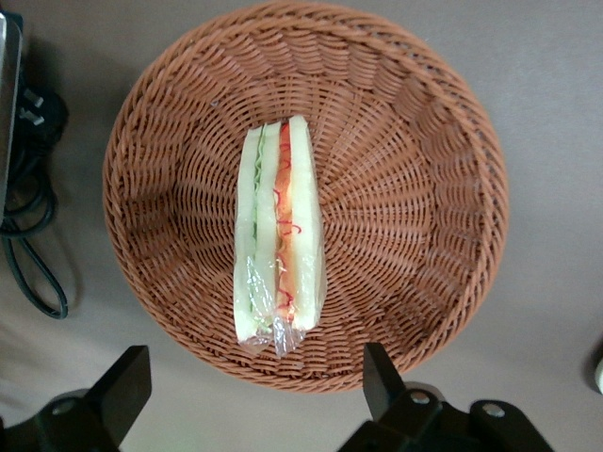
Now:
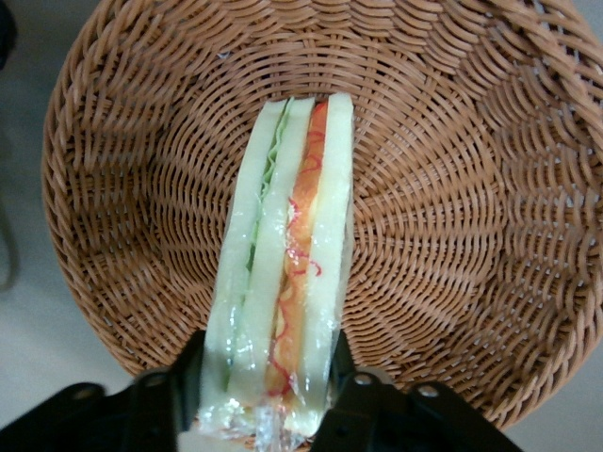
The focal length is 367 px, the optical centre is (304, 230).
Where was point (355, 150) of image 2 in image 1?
[315, 151]
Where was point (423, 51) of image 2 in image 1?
[347, 77]
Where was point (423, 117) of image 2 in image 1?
[357, 121]
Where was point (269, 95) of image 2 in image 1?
[250, 125]
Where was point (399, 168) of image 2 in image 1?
[348, 158]
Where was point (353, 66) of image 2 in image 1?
[303, 95]
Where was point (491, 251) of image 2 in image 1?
[428, 207]
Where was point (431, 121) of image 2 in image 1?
[363, 122]
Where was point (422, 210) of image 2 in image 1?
[370, 185]
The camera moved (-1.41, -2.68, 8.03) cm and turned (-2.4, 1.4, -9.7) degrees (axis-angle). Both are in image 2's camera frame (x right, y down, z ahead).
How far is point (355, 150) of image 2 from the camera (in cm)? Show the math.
Same point in image 1: (315, 151)
Lens distortion: small
Without the rotation = (315, 151) rotated by (2.4, -1.4, 9.7) degrees = (321, 137)
Disparity in x = 321 - 355 = -34 px
Pixels from centre = 321 - 304 = 17 px
Depth = (focal length * move right - pixels from centre * move ahead) / disparity = (367 * (-1.41) - 17 * 8.03) / (-34) = (-517.47 - 136.51) / (-34) = -653.98 / (-34) = 19.2 cm
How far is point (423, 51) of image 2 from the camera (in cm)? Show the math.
Same point in image 1: (347, 77)
Lens distortion: small
Without the rotation = (347, 77) rotated by (2.4, -1.4, 9.7) degrees = (365, 68)
Disparity in x = 365 - 423 = -58 px
Pixels from centre = 365 - 304 = 61 px
Depth = (focal length * move right - pixels from centre * move ahead) / disparity = (367 * (-1.41) - 61 * 8.03) / (-58) = (-517.47 - 489.83) / (-58) = -1007.3 / (-58) = 17.4 cm
